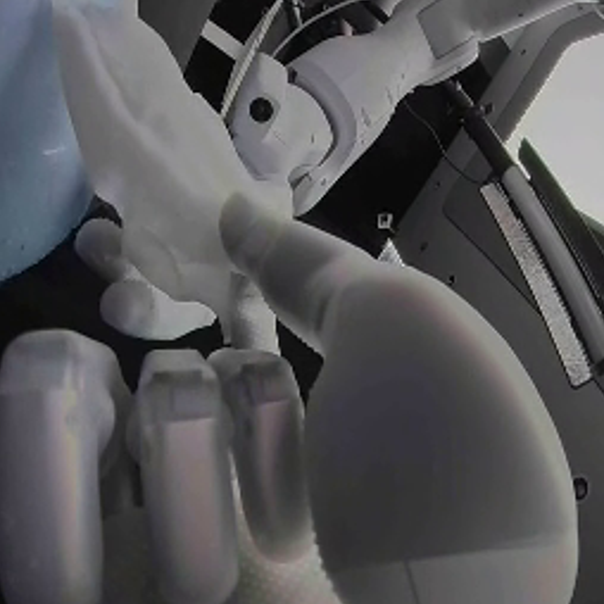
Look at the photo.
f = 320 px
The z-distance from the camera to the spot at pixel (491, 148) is 56 cm.
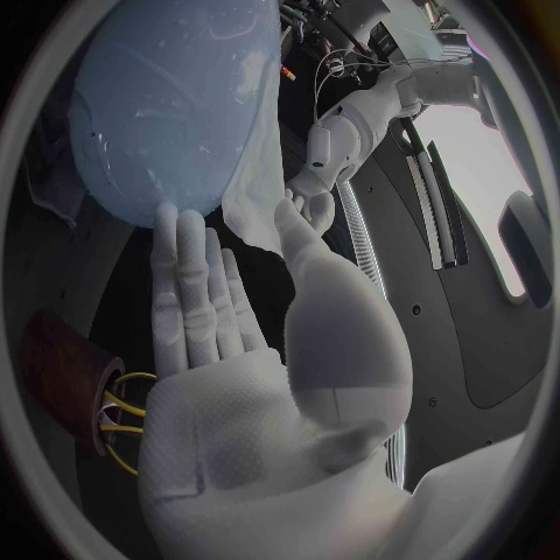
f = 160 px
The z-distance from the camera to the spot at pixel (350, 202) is 192 cm.
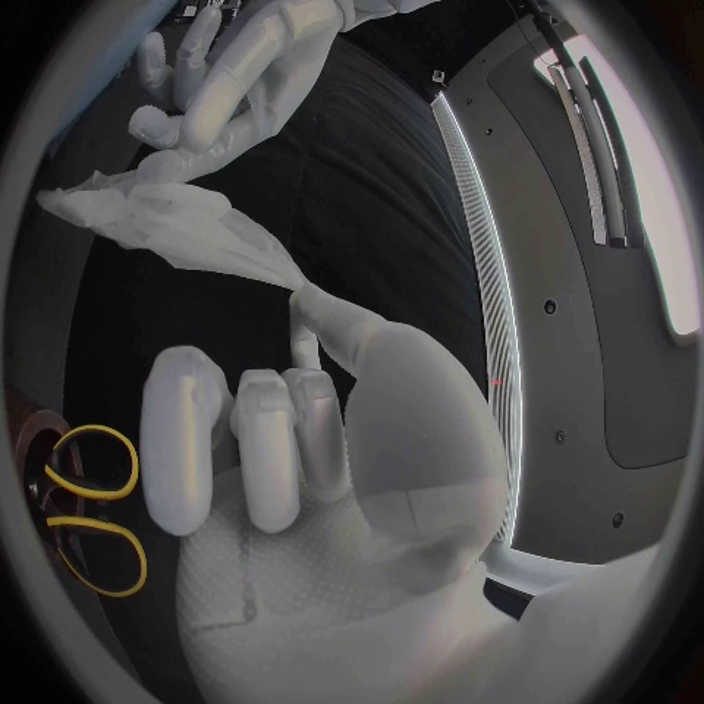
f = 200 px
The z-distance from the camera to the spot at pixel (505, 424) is 106 cm.
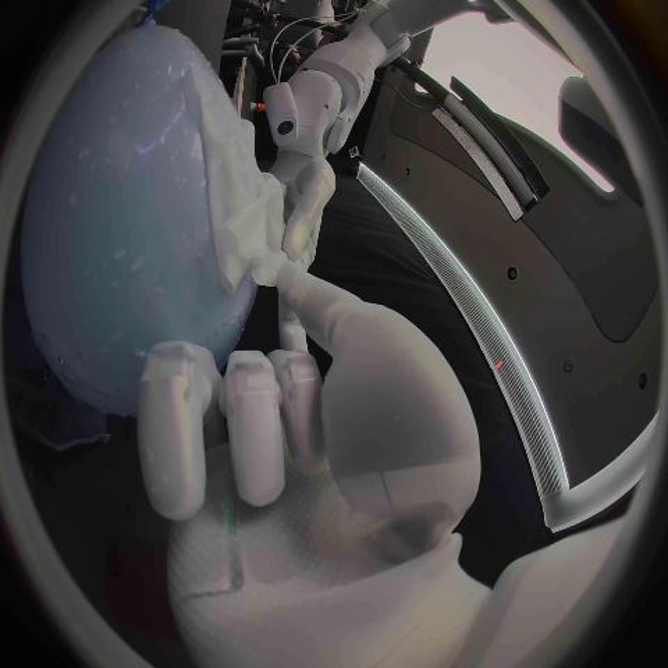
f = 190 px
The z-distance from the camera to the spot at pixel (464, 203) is 115 cm.
